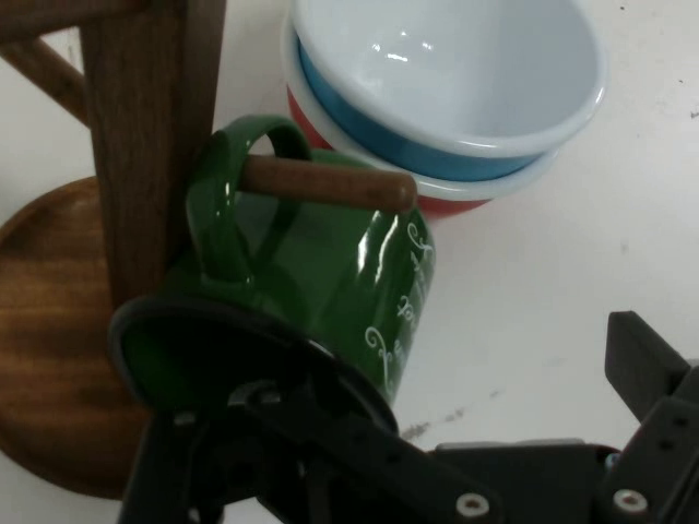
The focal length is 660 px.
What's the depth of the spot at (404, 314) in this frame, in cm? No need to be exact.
20 centimeters
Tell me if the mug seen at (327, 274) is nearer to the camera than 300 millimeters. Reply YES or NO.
YES
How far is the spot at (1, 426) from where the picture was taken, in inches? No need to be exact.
10 inches
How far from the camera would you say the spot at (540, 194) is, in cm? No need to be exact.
40 centimeters
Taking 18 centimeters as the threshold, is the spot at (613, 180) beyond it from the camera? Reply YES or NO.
YES
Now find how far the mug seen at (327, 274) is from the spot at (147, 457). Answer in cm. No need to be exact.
8 centimeters
